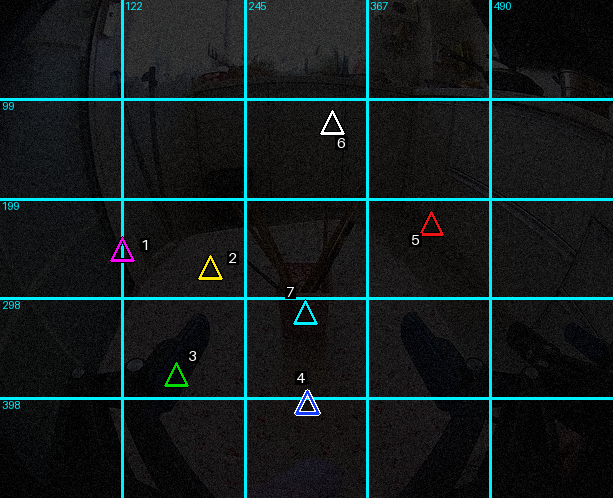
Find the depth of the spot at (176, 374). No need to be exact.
7 cm.
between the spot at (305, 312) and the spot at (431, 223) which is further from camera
The spot at (431, 223).
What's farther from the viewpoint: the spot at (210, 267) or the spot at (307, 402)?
The spot at (210, 267).
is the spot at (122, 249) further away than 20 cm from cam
Yes.
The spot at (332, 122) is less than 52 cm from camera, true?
No.
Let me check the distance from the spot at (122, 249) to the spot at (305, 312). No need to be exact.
43 cm.
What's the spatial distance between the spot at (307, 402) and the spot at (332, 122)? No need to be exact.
126 cm.
